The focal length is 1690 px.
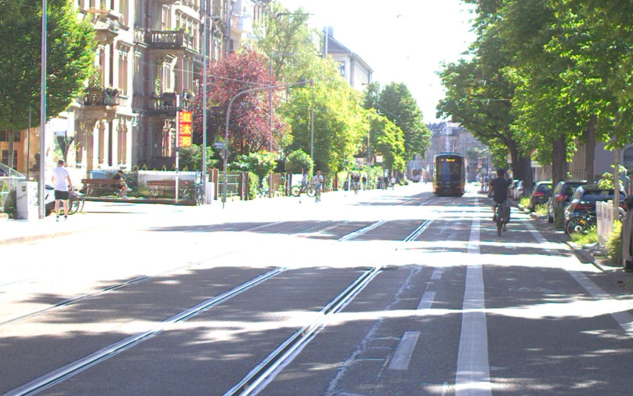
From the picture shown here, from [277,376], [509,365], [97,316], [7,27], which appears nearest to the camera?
[277,376]

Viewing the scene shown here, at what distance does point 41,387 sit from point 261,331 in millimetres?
4051

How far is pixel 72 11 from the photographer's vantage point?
2250 inches

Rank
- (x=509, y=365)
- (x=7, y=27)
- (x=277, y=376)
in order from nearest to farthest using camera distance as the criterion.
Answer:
(x=277, y=376) → (x=509, y=365) → (x=7, y=27)

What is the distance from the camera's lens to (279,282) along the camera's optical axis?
21.5 meters

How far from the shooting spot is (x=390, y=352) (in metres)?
13.7

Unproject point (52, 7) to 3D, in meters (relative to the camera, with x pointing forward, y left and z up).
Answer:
(56.93, 8.88, 6.37)

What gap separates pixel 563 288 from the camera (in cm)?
2224

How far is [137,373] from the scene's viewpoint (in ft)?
40.0

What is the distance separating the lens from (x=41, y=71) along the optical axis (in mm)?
56876

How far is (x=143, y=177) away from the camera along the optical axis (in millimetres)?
77765

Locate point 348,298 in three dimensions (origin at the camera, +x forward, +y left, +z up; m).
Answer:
(19.44, -0.36, -1.15)

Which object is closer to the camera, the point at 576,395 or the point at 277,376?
the point at 576,395

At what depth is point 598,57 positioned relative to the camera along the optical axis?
42.9 meters

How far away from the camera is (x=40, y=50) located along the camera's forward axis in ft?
186

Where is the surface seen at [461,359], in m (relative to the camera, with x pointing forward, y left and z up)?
(13.38, -1.15, -1.27)

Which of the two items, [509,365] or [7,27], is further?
[7,27]

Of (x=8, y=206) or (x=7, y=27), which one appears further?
(x=7, y=27)

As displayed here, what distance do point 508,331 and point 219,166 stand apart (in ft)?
205

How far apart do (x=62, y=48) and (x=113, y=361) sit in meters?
36.6

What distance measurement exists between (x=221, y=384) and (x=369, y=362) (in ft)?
5.68

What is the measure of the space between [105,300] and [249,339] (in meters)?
4.18

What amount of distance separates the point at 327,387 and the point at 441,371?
1369 mm
